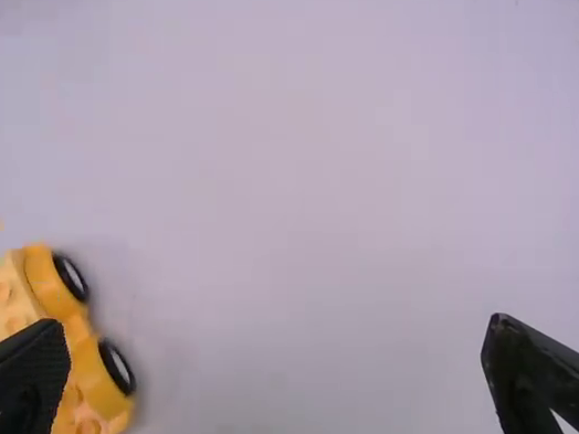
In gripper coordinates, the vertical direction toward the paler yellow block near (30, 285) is down.
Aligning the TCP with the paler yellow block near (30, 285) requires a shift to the left.
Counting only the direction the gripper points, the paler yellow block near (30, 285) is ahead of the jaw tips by 7.7 cm.
